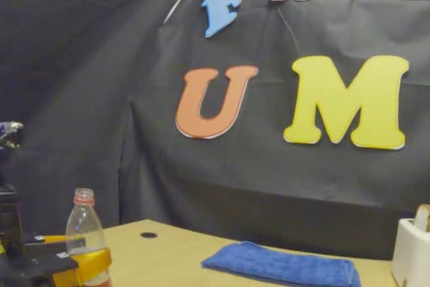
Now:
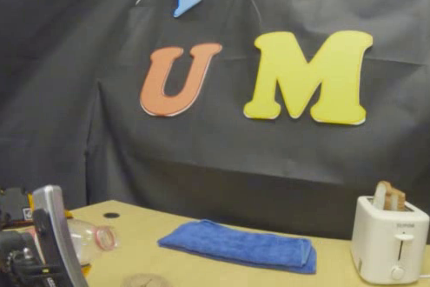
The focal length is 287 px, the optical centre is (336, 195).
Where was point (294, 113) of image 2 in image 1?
[335, 138]
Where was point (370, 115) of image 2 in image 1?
[409, 139]
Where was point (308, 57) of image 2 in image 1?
[347, 82]
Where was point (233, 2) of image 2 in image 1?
[265, 23]
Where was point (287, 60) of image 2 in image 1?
[325, 85]
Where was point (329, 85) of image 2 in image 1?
[368, 110]
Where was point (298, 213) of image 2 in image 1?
[340, 235]
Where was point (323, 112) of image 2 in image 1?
[363, 137]
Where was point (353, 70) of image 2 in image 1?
[391, 96]
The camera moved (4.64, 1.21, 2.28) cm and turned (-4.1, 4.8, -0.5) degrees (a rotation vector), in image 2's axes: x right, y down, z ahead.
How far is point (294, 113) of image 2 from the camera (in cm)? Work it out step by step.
Same point in image 1: (335, 138)
Lens distortion: too large to triangulate
Estimated depth ≈ 72.2 cm
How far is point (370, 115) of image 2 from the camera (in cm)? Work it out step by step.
Same point in image 1: (409, 139)
Lens distortion: too large to triangulate
Estimated depth ≈ 69.1 cm
